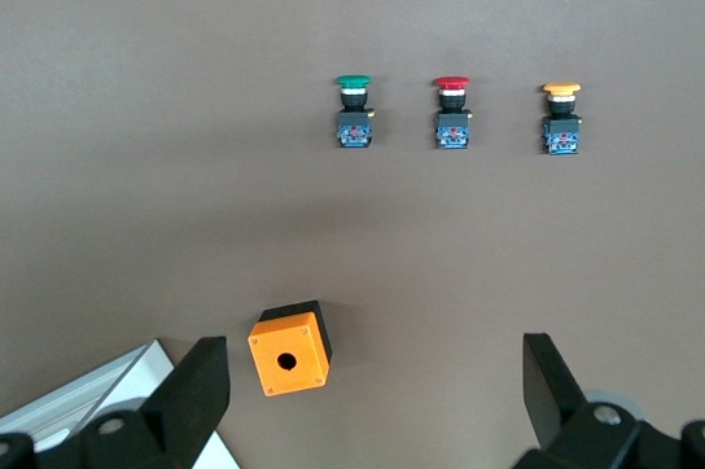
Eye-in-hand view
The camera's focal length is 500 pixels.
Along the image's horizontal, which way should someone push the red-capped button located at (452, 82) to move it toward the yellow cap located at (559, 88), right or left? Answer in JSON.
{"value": "right"}
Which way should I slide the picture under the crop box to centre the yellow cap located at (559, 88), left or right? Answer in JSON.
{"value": "left"}
